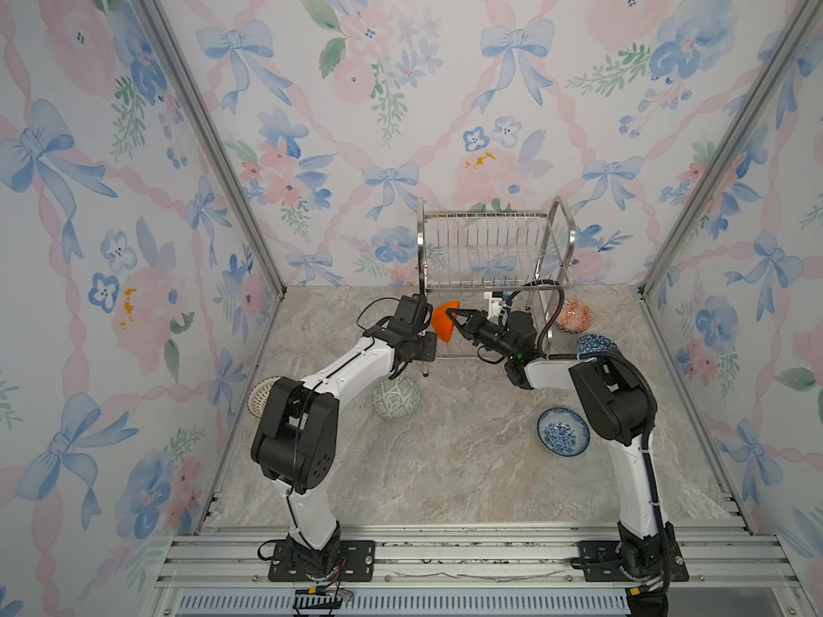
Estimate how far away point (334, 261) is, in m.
1.184
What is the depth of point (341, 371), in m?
0.559
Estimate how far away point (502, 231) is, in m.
1.138
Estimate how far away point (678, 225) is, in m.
1.056
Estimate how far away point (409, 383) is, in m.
0.959
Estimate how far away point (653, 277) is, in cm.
119.2
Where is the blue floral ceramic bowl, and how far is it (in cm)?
(562, 431), 91.5 cm
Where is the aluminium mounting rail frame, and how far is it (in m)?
(415, 577), 0.743 m
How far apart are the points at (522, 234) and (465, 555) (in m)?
0.840
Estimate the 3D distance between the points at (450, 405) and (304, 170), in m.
0.693
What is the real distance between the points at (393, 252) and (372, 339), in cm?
56.4
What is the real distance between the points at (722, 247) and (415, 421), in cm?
85.9
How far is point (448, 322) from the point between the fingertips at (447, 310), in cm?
3.2
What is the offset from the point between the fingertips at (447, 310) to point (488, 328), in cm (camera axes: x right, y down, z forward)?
9.3, 4.4, -6.2
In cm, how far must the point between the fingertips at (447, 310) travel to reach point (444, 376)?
18.9
